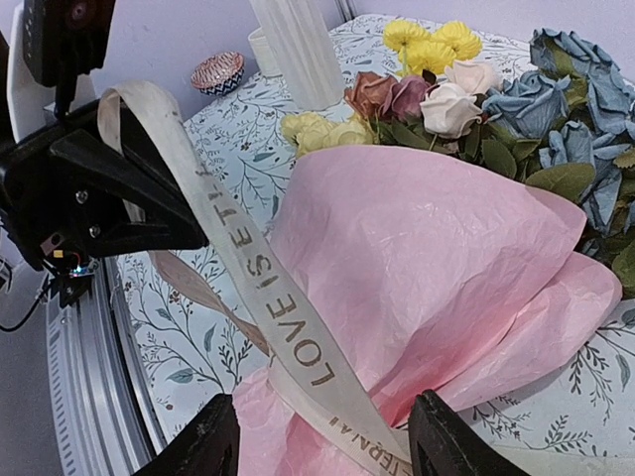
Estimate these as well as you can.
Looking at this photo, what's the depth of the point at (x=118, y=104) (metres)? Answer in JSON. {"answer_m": 0.121}
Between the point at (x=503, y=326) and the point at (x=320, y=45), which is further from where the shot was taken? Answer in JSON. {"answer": "point at (x=320, y=45)"}
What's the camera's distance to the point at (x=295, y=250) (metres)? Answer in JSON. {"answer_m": 0.212}
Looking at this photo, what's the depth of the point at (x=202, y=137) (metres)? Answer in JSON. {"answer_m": 0.537}
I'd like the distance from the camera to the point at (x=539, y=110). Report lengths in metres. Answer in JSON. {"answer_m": 0.170}
